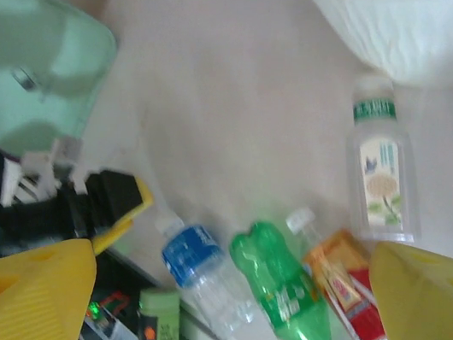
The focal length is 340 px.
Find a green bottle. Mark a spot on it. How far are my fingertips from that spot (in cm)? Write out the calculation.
Where the fingertips would meet: pixel (233, 257), depth ≈ 9.4 cm
Green bottle: pixel (284, 289), depth ≈ 32.3 cm
Ahead = object depth - fingertip depth = 32.3 - 9.4 = 22.9 cm
Right of the fingertips ≈ 5.3 cm
Down from the fingertips ≈ 11.3 cm
Straight-line distance = √(ahead² + right² + down²) = √(22.9² + 5.3² + 11.3²) = 26.1 cm
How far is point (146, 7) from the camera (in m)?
0.576
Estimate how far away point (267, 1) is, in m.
0.457
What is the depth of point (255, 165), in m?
0.422
